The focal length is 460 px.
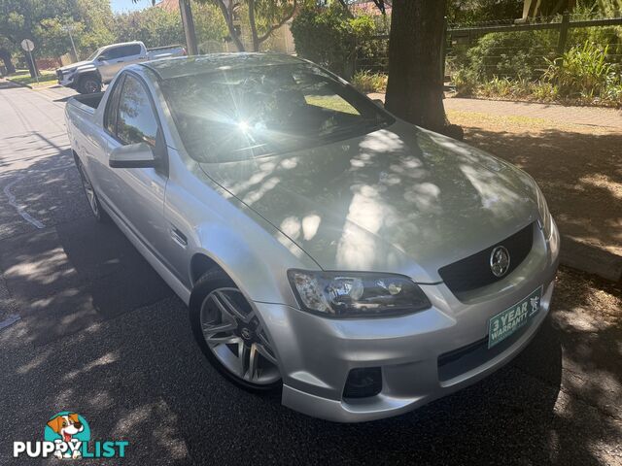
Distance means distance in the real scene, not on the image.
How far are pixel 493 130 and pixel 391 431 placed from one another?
6.54 meters

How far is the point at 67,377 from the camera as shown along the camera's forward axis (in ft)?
9.19

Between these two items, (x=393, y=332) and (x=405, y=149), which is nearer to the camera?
(x=393, y=332)

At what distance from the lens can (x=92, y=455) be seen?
2.26m

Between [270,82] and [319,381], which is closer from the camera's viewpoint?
[319,381]

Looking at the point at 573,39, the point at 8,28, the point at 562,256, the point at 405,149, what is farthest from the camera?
the point at 8,28

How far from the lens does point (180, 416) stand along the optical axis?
2.45 metres

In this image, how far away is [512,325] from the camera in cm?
215

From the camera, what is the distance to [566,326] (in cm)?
290

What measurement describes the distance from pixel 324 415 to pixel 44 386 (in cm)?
180

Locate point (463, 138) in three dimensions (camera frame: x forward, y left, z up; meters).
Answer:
(6.88, -2.28, 1.42)

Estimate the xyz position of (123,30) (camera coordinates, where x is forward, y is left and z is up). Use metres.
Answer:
(61.34, 24.99, 27.07)

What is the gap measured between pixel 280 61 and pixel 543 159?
390 centimetres

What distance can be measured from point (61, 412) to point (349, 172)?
2081 mm

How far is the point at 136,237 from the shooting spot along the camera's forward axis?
3631 mm

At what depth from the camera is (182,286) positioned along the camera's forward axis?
2.88 meters

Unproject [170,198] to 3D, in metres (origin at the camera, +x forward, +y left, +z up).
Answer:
(2.76, 0.84, 0.21)

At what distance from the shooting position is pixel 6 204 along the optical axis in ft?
20.1

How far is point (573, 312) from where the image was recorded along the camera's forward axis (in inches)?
120

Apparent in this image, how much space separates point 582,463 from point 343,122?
248 centimetres

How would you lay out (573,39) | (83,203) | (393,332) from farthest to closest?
(573,39), (83,203), (393,332)

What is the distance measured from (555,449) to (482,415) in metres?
0.34

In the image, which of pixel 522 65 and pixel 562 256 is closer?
pixel 562 256
